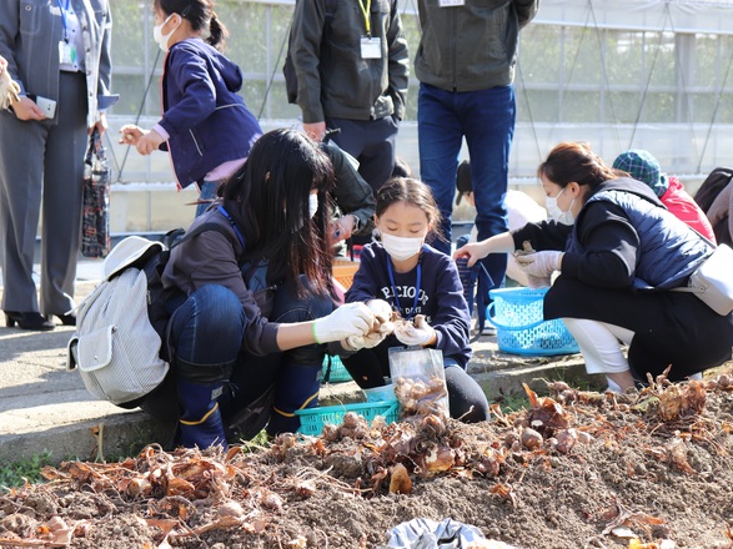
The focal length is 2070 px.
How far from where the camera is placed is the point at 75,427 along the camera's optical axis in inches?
281

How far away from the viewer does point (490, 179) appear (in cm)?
1104

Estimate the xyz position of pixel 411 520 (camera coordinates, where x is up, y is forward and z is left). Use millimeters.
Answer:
(-576, 4835, -105)

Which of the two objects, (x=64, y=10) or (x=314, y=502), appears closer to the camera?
(x=314, y=502)

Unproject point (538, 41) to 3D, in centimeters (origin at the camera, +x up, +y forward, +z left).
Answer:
(316, 2810, -234)

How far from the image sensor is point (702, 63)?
3139 cm

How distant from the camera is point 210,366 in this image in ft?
22.2

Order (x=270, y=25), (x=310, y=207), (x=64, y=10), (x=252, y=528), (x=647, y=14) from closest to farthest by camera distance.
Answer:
(x=252, y=528) → (x=310, y=207) → (x=64, y=10) → (x=270, y=25) → (x=647, y=14)

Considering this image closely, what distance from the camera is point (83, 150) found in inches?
435

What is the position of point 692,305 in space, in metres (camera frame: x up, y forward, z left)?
(-0.13, 8.67, -1.36)

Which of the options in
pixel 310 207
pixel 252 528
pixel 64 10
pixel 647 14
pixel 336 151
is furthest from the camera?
pixel 647 14

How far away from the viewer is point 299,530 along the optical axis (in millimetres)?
4694

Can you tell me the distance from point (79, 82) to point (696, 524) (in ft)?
19.7

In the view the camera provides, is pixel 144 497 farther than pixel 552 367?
No

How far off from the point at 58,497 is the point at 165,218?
60.1ft

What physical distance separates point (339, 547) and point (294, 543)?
17 cm

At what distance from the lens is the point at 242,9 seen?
23475mm

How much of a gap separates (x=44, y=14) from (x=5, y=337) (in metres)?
1.67

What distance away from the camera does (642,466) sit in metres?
5.93

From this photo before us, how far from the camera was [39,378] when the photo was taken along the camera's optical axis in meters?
8.62

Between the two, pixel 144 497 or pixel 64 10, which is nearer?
pixel 144 497

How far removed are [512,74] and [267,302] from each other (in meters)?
4.16

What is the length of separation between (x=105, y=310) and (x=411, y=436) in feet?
5.94
